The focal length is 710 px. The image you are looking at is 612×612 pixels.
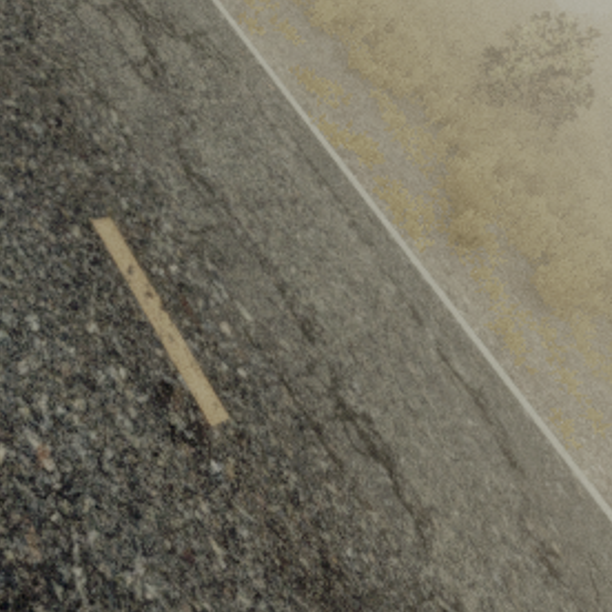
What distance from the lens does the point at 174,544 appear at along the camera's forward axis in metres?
4.39

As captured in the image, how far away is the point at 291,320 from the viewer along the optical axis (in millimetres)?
6028

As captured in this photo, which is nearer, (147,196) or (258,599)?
(258,599)

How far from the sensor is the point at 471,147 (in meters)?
10.6

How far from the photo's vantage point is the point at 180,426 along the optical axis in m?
4.81

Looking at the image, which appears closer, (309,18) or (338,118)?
(338,118)

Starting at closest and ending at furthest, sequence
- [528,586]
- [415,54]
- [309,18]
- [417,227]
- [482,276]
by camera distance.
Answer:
[528,586]
[417,227]
[482,276]
[309,18]
[415,54]

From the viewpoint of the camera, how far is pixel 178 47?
7406 millimetres

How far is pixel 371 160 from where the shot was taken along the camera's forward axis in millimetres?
8932

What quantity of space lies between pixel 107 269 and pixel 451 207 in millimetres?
5736

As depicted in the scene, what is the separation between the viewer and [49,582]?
3882 millimetres

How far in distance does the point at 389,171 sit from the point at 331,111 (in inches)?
43.5

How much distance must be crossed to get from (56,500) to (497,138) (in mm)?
9656

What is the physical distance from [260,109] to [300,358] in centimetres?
325

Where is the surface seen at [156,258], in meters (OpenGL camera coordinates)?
(-1.16, 0.40, -5.47)

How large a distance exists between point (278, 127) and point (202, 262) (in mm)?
2647

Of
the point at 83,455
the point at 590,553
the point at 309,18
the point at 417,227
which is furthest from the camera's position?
the point at 309,18

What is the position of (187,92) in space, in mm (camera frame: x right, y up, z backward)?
(-1226, 2233, -7006)

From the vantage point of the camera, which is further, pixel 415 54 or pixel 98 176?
pixel 415 54

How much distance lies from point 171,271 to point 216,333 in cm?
59

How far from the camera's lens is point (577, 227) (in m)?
11.1

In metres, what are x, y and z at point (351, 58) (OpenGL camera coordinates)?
(0.69, 3.73, -10.16)

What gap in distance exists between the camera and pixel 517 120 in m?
12.4
